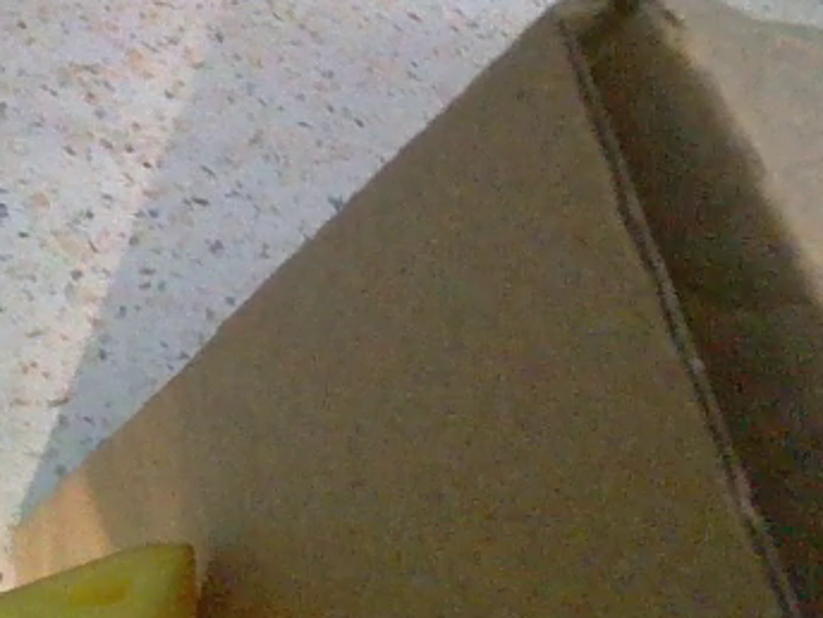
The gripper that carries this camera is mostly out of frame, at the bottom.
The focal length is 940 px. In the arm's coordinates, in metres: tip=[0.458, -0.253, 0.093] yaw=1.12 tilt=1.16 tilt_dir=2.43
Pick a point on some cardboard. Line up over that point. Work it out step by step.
Cardboard: pixel (711, 264)
Spot straight below the gripper: (333, 600)
Error right in the image ≈ -0.009 m (measured parallel to the ground, though from here the point appears right of the landing spot)
Error up in the image ≈ 0.003 m
Image right, in the arm's axes = (cos(yaw), sin(yaw)) = (cos(1.12), sin(1.12)) = (0.436, 0.900)
Image up, in the arm's axes = (-sin(yaw), cos(yaw)) = (-0.900, 0.436)
Move = error right × image right + error up × image up = -0.009 × (0.436, 0.900) + 0.003 × (-0.900, 0.436) = (-0.007, -0.007) m
Goal = tip + move = (0.458, -0.253) + (-0.007, -0.007) = (0.451, -0.260) m
Distance to move = √((-0.007)² + (-0.007)²) = 0.010 m
Lined up before moving (within 0.02 m)? 0.010 < 0.02, so yes
